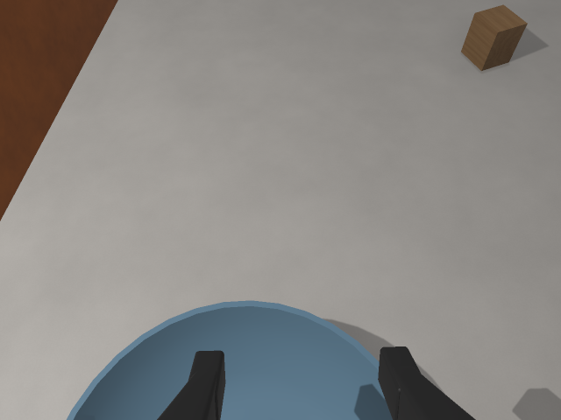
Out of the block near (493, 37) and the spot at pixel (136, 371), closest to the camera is the spot at pixel (136, 371).
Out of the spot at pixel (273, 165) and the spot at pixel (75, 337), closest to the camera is the spot at pixel (75, 337).
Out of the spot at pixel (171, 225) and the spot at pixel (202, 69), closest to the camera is the spot at pixel (171, 225).
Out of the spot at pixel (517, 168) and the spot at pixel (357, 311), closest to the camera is the spot at pixel (357, 311).
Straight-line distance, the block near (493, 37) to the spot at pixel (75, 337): 0.369 m.
